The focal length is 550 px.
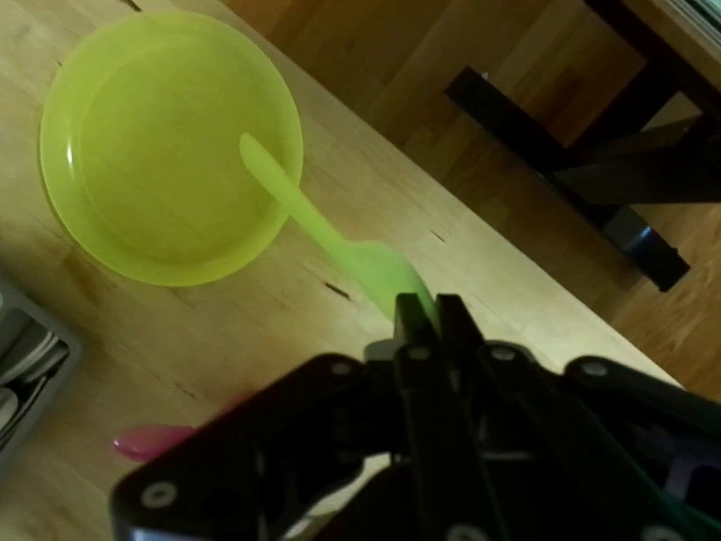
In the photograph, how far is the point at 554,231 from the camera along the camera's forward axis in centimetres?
129.4

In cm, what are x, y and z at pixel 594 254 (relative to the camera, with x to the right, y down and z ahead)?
(53.3, -3.7, 130.1)

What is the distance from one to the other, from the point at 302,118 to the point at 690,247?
1207mm

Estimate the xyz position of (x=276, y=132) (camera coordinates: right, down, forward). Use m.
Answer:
(-0.059, -0.097, 0.386)

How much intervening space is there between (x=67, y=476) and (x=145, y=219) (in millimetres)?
217

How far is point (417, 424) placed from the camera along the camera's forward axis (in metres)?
0.095

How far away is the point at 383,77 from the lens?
1.262m

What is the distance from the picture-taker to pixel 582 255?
1300 mm

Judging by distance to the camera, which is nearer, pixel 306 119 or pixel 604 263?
pixel 306 119

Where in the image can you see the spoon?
[303, 210]

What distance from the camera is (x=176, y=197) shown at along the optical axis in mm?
394

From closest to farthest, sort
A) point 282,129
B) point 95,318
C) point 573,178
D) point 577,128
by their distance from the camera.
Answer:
1. point 282,129
2. point 95,318
3. point 573,178
4. point 577,128

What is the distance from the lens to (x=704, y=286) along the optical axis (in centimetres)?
131.2

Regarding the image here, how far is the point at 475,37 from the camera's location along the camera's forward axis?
1255mm

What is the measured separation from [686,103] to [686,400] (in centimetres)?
128.1

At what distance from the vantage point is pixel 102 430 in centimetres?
41.9

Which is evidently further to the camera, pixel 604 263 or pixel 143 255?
pixel 604 263

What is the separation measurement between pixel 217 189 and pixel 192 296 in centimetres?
8.2
